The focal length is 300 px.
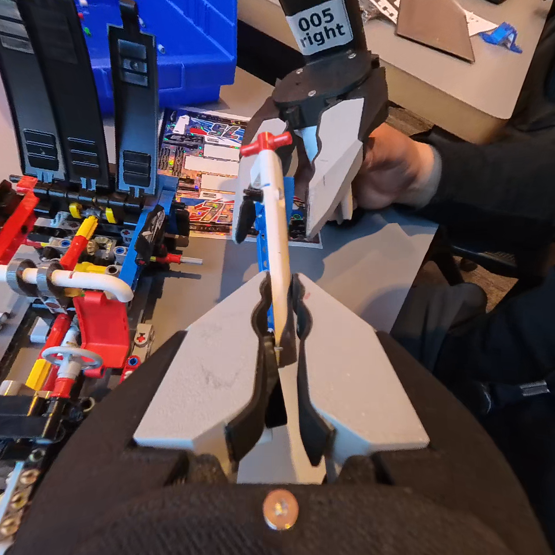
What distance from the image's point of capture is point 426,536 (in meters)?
0.04

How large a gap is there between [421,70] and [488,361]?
345 millimetres

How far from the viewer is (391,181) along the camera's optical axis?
0.911 feet

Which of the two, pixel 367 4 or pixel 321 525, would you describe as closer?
pixel 321 525

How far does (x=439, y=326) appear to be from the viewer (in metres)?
0.32

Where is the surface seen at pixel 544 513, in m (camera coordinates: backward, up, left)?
(-0.147, -0.130, -0.146)

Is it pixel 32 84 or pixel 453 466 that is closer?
pixel 453 466

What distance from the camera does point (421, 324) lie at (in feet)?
1.05

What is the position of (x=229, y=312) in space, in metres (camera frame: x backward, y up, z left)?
(-0.103, -0.013, 0.017)

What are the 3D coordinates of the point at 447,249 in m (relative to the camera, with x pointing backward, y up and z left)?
(-0.378, 0.032, -0.218)

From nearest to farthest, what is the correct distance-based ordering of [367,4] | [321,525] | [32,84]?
[321,525]
[32,84]
[367,4]

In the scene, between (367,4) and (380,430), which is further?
(367,4)

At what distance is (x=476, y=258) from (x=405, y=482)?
0.40 metres

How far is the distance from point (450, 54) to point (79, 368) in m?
0.56

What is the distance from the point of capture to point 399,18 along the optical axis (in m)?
0.45

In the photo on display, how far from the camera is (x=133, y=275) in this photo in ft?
0.55

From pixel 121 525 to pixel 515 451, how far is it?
0.23 metres

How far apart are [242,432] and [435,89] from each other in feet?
1.38

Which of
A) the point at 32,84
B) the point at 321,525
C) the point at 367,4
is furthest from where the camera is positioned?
the point at 367,4

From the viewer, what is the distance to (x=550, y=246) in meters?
0.34

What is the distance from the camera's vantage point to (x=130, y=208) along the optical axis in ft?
0.62

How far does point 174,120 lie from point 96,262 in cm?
22.1

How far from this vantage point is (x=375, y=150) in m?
0.24
